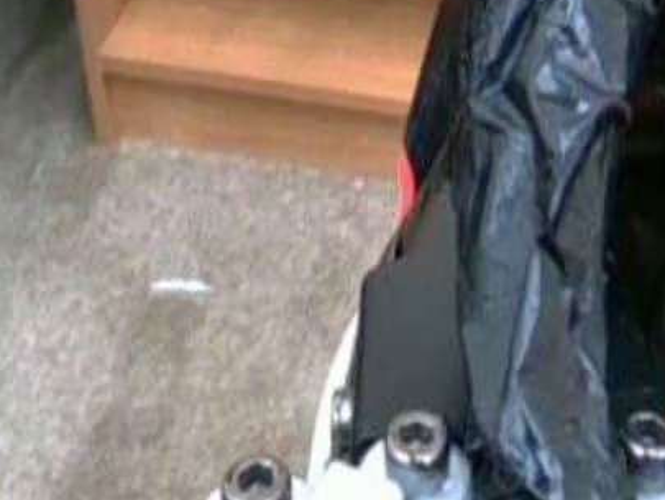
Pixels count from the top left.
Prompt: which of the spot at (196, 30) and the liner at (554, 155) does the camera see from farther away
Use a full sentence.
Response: Depth comparison of the spot at (196, 30) and the liner at (554, 155): the farther is the spot at (196, 30).

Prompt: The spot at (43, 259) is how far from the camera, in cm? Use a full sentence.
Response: Along the camera's viewing axis, the spot at (43, 259) is 63.9 centimetres out.

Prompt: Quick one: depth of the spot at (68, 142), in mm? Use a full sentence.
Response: The estimated depth of the spot at (68, 142) from the camera is 721 millimetres.

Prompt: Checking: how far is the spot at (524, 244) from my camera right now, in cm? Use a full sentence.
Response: Relative to the camera, the spot at (524, 244) sits at a depth of 10.0 centimetres.

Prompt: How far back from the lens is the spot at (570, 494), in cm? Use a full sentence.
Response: The distance from the camera to the spot at (570, 494) is 8.8 centimetres.

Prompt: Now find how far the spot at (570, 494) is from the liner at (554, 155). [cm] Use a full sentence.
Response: In the real scene, the liner at (554, 155) and the spot at (570, 494) are separated by 3.3 centimetres, point to point.

